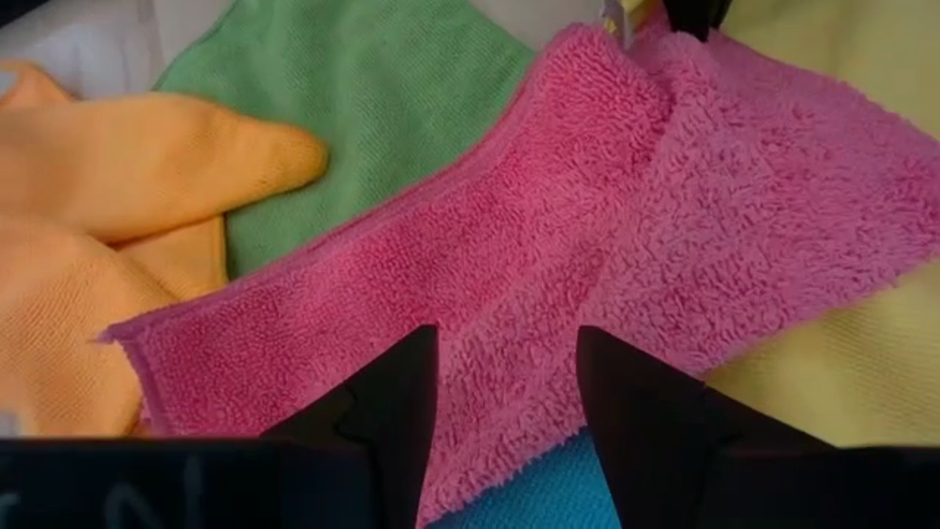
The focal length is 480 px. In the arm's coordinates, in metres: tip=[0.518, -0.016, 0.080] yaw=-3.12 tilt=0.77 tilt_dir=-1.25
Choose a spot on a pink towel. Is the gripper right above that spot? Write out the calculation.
Pink towel: at (691, 197)
Spot straight below the gripper: (545, 380)
Gap right in the image ≈ 0.051 m
Gap up in the image ≈ 0.055 m
Image right, in the arm's axes = (cos(yaw), sin(yaw)) = (cos(-3.12), sin(-3.12)) = (-1.000, -0.022)
Image up, in the arm's axes = (-sin(yaw), cos(yaw)) = (0.022, -1.000)
Move = gap right · image right + gap up · image up = 0.051 · (-1.000, -0.022) + 0.055 · (0.022, -1.000) = (-0.050, -0.056) m
Goal = tip + move = (0.518, -0.016) + (-0.050, -0.056) = (0.468, -0.072) m
Distance to move = √((-0.050)² + (-0.056)²) = 0.075 m
Lined up (within 0.02 m)? 0.075 ≥ 0.02, so no
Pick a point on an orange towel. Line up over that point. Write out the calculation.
Orange towel: at (128, 168)
Spot straight below the gripper: (545, 380)
Gap right in the image ≈ -0.194 m
Gap up in the image ≈ 0.106 m
Image right, in the arm's axes = (cos(yaw), sin(yaw)) = (cos(-3.12), sin(-3.12)) = (-1.000, -0.022)
Image up, in the arm's axes = (-sin(yaw), cos(yaw)) = (0.022, -1.000)
Move = gap right · image right + gap up · image up = -0.194 · (-1.000, -0.022) + 0.106 · (0.022, -1.000) = (0.196, -0.102) m
Goal = tip + move = (0.518, -0.016) + (0.196, -0.102) = (0.714, -0.118) m
Distance to move = √(0.196² + (-0.102)²) = 0.221 m
Lined up to begin with (within 0.02 m)? 0.221 ≥ 0.02, so no
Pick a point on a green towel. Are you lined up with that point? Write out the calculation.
Green towel: at (389, 74)
Spot straight below the gripper: (545, 380)
Gap right in the image ≈ -0.069 m
Gap up in the image ≈ 0.152 m
Image right, in the arm's axes = (cos(yaw), sin(yaw)) = (cos(-3.12), sin(-3.12)) = (-1.000, -0.022)
Image up, in the arm's axes = (-sin(yaw), cos(yaw)) = (0.022, -1.000)
Move = gap right · image right + gap up · image up = -0.069 · (-1.000, -0.022) + 0.152 · (0.022, -1.000) = (0.072, -0.150) m
Goal = tip + move = (0.518, -0.016) + (0.072, -0.150) = (0.590, -0.166) m
Distance to move = √(0.072² + (-0.150)²) = 0.166 m
Lined up (within 0.02 m)? 0.166 ≥ 0.02, so no
